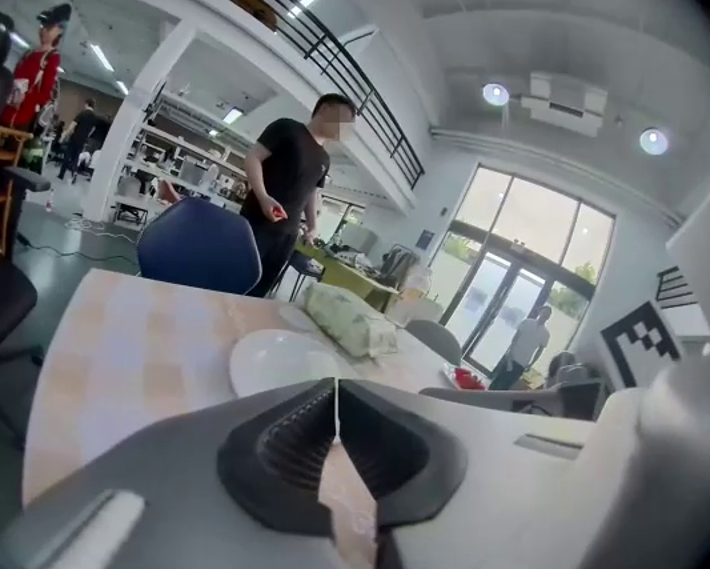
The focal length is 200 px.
the spot at pixel x=329, y=201 depth value: 5.9 m
camera distance the spot at pixel x=368, y=291 minus the spot at pixel x=345, y=100: 0.7 m
the spot at pixel x=287, y=137 camera depth: 0.8 m
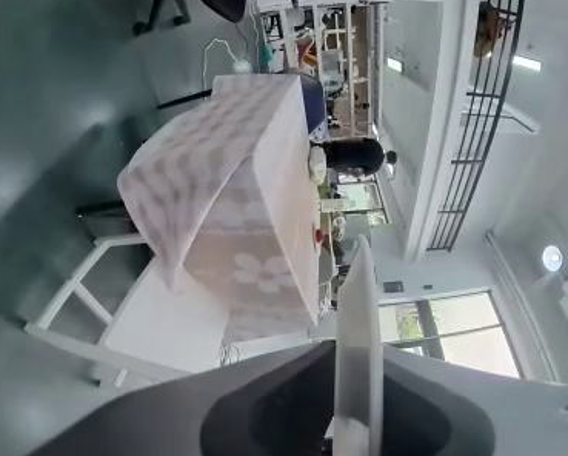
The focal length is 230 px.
the spot at pixel x=340, y=76 depth value: 2.7 m
camera distance the spot at pixel x=456, y=124 minus the spot at pixel x=265, y=125: 2.2 m
the spot at pixel x=434, y=113 camera depth: 2.7 m
